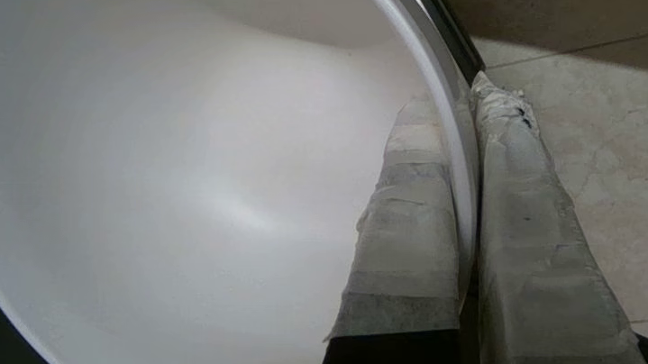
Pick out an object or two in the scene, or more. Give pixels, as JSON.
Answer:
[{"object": "dish", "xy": [176, 170]}]

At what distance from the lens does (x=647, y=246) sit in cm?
65.2

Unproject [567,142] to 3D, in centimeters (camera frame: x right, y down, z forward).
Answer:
(29.0, -4.6, 66.0)

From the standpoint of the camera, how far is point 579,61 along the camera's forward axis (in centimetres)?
63.0

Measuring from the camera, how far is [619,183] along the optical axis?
2.121 ft

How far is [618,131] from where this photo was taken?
24.88 inches

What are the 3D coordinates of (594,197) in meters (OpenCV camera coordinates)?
(0.325, 0.021, 0.664)

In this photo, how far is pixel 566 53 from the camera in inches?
25.00

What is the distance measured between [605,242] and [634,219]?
45 millimetres

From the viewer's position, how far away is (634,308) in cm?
67.6

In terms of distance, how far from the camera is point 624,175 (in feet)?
2.108

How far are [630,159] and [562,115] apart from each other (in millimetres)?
93

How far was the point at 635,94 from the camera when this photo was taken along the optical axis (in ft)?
2.011
